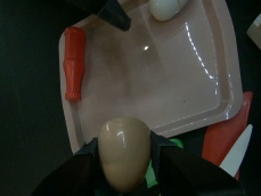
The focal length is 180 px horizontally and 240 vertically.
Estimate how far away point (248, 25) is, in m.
0.20
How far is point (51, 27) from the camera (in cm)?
27.9
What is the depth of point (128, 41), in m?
0.24
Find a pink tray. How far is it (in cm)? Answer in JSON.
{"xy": [197, 80], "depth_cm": 20.9}
